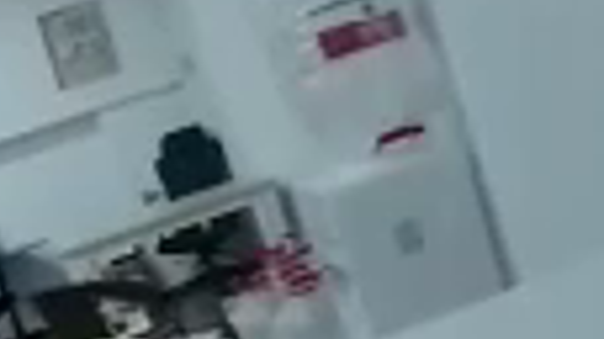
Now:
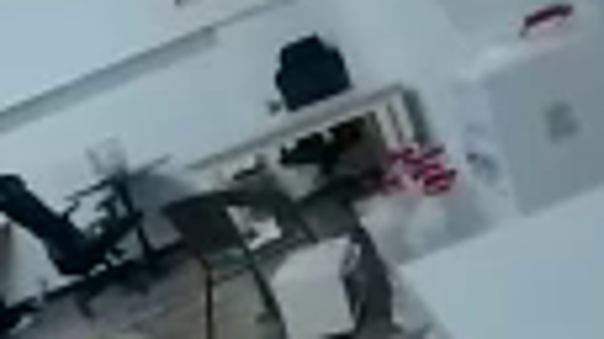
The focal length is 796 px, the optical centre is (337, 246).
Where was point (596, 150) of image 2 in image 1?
[443, 269]
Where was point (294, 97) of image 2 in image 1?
[173, 187]
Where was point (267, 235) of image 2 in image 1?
[136, 328]
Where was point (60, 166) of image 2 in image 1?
out of view
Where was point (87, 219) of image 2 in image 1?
out of view
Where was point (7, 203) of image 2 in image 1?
out of view
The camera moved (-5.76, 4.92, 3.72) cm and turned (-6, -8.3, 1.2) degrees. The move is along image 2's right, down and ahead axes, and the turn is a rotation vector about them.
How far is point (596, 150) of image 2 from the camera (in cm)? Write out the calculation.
Same point in image 1: (443, 269)
Lens distortion: too large to triangulate
Depth ≈ 148.5 cm
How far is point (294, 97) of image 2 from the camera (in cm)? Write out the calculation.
Same point in image 1: (173, 187)
Lens distortion: small
Without the rotation = (173, 187) rotated by (6, 8.3, -1.2) degrees = (287, 106)
Disparity in y = 106 - 97 = 9 px, too small to triangulate
Depth ≈ 520.5 cm
